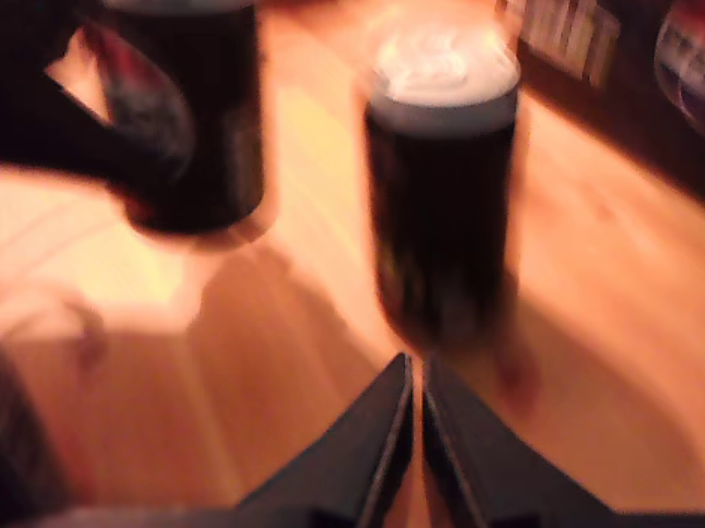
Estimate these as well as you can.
the spot at [308, 251] vs the spot at [105, 152] nearer	spot at [105, 152]
the spot at [95, 315] camera range (m)	0.318
the spot at [630, 225] camera distance (m)	0.344
the spot at [225, 122] camera depth (m)	0.269
the spot at [696, 440] distance from lens (m)	0.245
sensor-to-spot at [306, 129] distance (m)	0.439
the spot at [105, 152] / the spot at [308, 251] distance (m)	0.113
